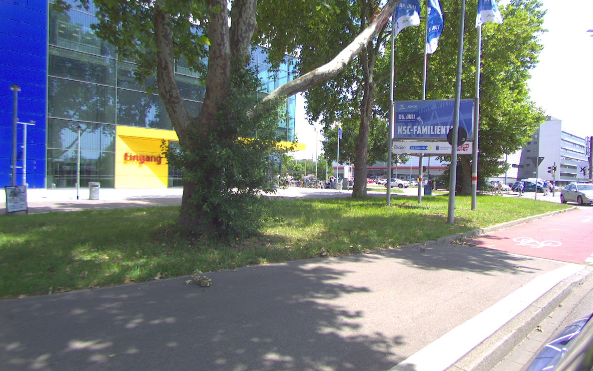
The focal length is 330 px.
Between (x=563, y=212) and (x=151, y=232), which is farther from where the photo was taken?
(x=563, y=212)

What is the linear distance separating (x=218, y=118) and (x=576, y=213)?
16584mm

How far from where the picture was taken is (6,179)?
22.8 metres

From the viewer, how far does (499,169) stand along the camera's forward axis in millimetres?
26908

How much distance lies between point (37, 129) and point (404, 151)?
2545 cm

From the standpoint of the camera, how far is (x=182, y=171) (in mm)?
5128

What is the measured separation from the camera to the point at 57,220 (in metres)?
9.73

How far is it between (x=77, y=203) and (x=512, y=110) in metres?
31.7

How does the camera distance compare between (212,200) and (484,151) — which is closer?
(212,200)

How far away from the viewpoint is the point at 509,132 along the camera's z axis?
2675 cm

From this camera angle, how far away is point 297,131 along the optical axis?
233 ft

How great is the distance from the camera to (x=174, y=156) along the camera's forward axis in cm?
613

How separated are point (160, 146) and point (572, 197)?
91.5 feet

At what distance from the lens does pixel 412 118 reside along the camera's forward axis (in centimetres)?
1374

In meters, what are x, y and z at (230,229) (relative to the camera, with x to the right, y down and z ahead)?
(-1.17, 0.74, 5.87)

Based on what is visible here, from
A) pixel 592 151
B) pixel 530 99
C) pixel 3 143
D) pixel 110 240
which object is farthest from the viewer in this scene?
pixel 592 151

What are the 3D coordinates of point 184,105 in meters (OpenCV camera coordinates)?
(-2.34, -1.61, 6.91)

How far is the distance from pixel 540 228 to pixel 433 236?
185 inches

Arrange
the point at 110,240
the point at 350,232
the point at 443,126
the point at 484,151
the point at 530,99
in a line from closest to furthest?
1. the point at 110,240
2. the point at 350,232
3. the point at 443,126
4. the point at 530,99
5. the point at 484,151

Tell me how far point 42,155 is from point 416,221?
26.6 metres

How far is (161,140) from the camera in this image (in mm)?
5999

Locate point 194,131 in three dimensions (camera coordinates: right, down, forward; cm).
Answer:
(-188, -95, 606)

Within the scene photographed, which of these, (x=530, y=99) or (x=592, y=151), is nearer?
(x=530, y=99)
